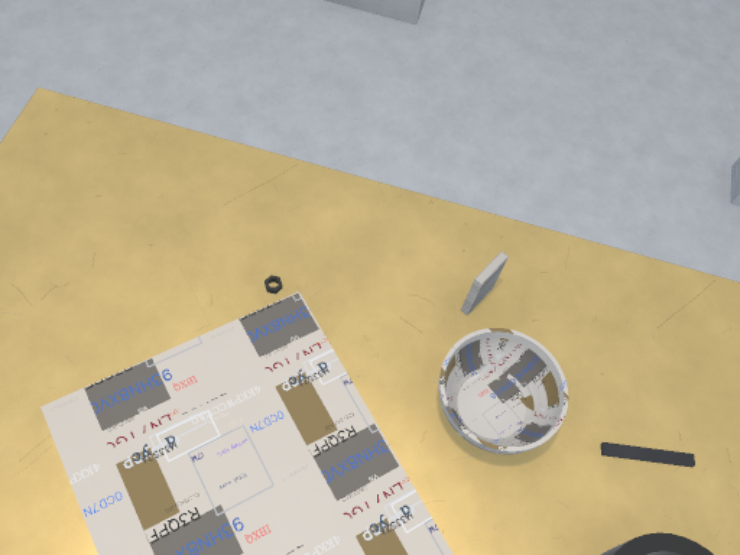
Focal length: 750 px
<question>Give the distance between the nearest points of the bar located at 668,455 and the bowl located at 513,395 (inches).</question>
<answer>1.9 in</answer>
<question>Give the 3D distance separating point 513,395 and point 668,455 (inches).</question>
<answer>4.9 in</answer>
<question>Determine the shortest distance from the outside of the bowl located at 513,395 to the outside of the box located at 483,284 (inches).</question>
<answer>1.2 in</answer>
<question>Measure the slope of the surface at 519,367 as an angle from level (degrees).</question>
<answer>56°</answer>
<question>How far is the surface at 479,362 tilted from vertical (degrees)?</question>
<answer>37°</answer>
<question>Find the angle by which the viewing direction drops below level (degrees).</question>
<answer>60°</answer>
